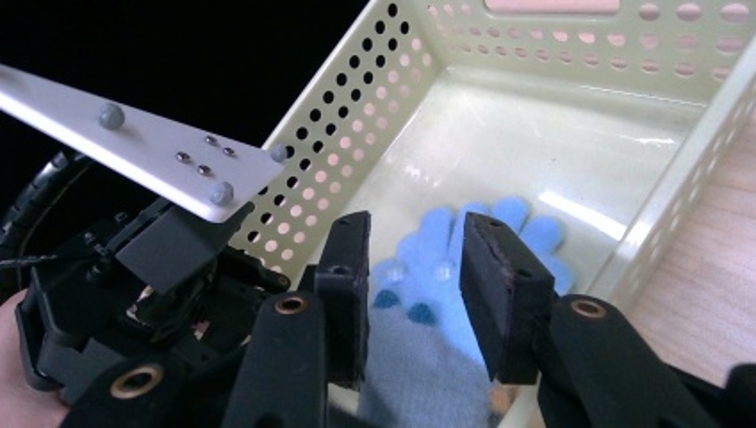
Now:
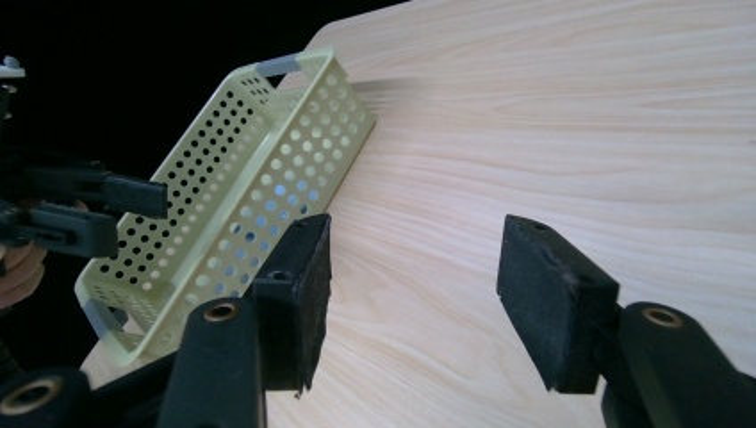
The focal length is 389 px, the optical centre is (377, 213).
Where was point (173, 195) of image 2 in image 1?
[286, 182]
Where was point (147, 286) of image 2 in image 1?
hidden
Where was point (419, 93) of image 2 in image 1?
out of view
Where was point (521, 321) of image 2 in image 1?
on the gripper
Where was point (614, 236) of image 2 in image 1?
out of view
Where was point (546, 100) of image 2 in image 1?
out of view
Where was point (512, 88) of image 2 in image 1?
out of view
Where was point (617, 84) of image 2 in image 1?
out of view
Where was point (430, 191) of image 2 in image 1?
out of view
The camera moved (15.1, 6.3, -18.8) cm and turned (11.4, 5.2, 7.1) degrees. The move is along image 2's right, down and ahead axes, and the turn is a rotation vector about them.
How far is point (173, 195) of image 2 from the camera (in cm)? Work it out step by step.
Match in image 1: (286, 182)
Lens distortion: small
Without the rotation = (286, 182) rotated by (-11.4, -5.2, -7.1) degrees = (249, 274)
Shift in y = 274 - 195 = 79 px
Pixels from centre = 274 - 213 = 61 px
Depth = (focal length · move down - pixels from centre · move ahead) / shift = (389 · 6.3 - 61 · (-18.8)) / 79 = (2450.7 - (-1146.8)) / 79 = 3597.5 / 79 = 45.5 cm
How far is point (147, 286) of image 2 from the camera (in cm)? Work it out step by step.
Match in image 1: hidden, so can't triangulate
Estimated depth ≈ 43.5 cm
